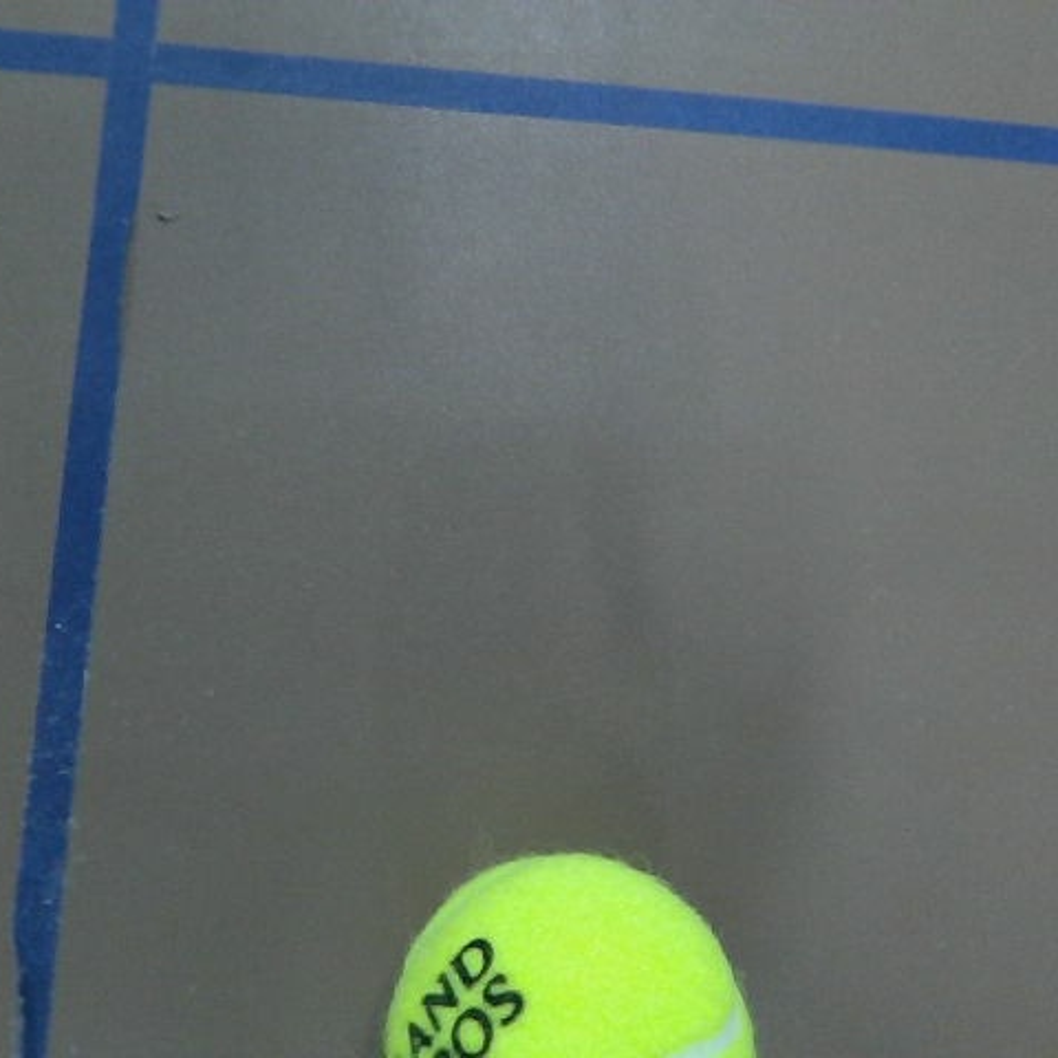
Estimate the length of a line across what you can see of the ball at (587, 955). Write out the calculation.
Real size ~ 6.0 cm
Edge pixels: (408, 955), (724, 955)
Apparent size = 724 - 408 = 316 px
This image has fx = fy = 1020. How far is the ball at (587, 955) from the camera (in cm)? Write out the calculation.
Distance from the camera = focal length * real size / apparent size = 1020 * 6.0 / 316 = 19.4 cm
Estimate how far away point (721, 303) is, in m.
0.251
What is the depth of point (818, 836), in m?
0.243
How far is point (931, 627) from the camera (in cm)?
24.9
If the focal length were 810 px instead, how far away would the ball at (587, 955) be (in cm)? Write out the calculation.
Distance from the camera = focal length * real size / apparent size = 810 * 6.0 / 316 = 15.4 cm
